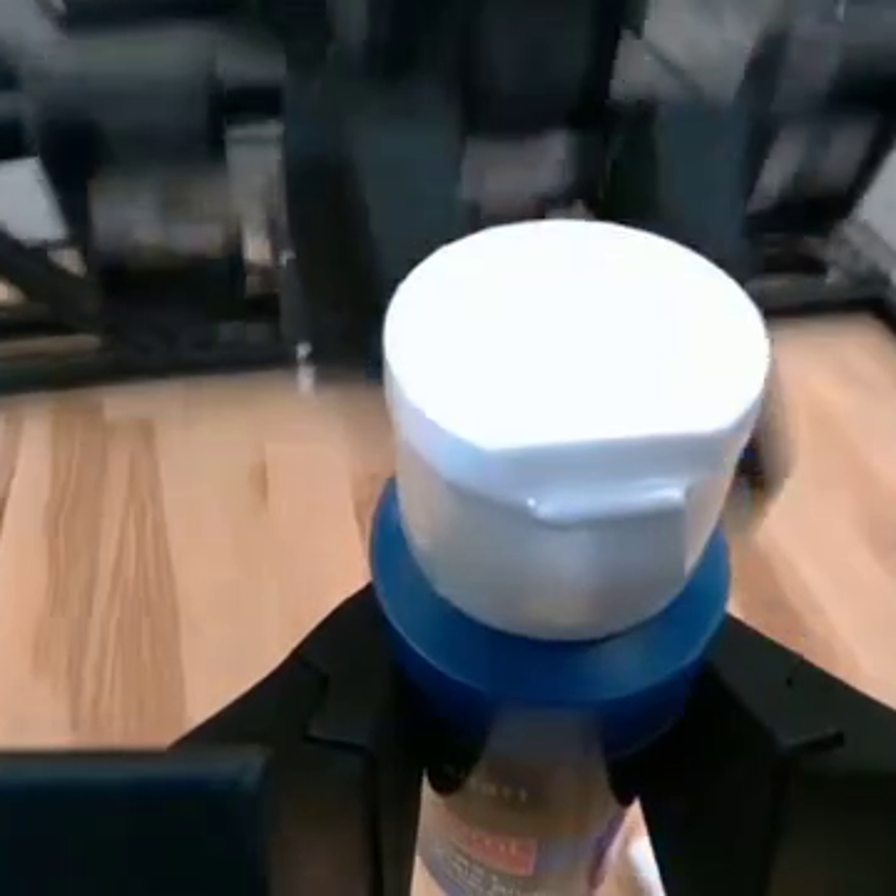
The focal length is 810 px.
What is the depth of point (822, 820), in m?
0.054
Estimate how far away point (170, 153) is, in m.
0.151
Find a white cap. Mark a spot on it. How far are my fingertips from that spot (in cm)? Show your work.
Where the fingertips would meet: at (524, 589), depth ~ 10.9 cm
White cap: at (576, 337), depth ~ 6.2 cm
Forward = object depth - fingertip depth = 6.2 - 10.9 = -4.7 cm
Right of the fingertips ~ -0.1 cm
Down from the fingertips ~ -2.7 cm
Distance = sqrt(forward**2 + right**2 + down**2) = sqrt((-4.7)**2 + (-0.1)**2 + (-2.7)**2) = 5.4 cm
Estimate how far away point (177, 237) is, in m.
0.167
